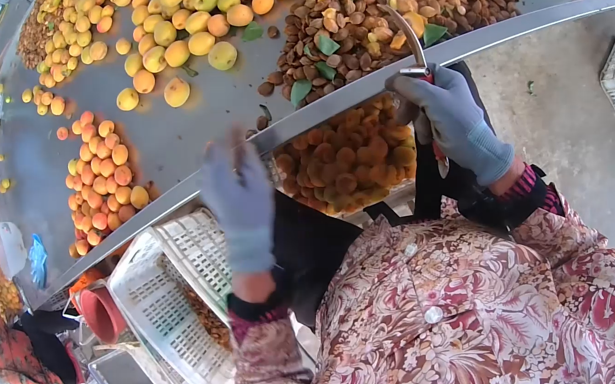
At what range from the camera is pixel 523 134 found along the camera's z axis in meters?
0.630

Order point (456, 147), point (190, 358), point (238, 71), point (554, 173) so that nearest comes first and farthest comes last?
1. point (456, 147)
2. point (238, 71)
3. point (554, 173)
4. point (190, 358)

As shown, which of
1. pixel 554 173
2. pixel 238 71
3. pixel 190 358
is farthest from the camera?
pixel 190 358

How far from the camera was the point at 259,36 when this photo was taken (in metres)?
0.374

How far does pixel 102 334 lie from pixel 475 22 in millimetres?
1419

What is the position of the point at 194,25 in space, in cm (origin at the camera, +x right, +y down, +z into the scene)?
(-18.0, -25.8, 36.0)

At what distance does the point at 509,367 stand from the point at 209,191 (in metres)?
0.289

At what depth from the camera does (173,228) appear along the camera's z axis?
700 millimetres

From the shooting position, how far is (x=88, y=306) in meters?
0.772

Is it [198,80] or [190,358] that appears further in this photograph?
[190,358]

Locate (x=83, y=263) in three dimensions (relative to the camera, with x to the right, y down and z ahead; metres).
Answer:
(-0.537, 0.166, 0.501)

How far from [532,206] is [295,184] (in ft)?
1.654

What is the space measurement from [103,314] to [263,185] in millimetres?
1023

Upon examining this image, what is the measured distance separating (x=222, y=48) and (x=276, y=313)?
0.360 metres

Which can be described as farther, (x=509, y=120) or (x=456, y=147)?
(x=509, y=120)

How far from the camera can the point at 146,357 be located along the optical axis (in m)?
0.721

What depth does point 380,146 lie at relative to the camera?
0.525 metres

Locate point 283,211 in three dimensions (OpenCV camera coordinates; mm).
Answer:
(-41, 32, 474)

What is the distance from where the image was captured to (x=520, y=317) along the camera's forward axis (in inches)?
5.43

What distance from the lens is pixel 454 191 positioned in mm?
312

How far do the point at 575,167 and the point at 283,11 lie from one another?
92.1 centimetres

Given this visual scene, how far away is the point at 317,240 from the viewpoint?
453 millimetres

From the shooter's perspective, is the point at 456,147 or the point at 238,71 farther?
the point at 238,71
